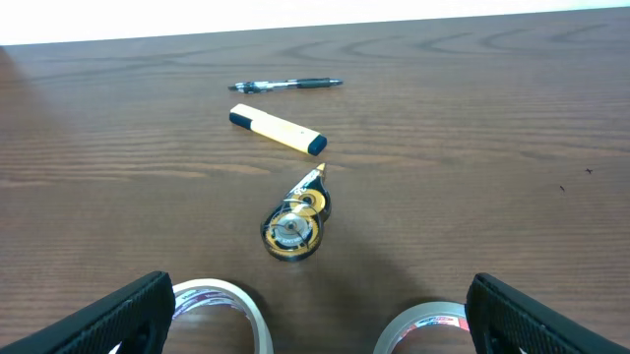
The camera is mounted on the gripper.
Is pixel 300,232 less than 50 centimeters away from where the picture was taken? Yes
Is pixel 188,229 less than 20 centimeters away from where the picture was taken? No
Is pixel 44,140 less than 80 centimeters away from where the picture was taken? Yes
Is pixel 460,130 less than 20 centimeters away from where the picture was taken? No
Is pixel 376,184 less than 39 centimeters away from where the picture was taken? Yes
Is pixel 17,105 less than 64 centimeters away from where the picture was taken? Yes
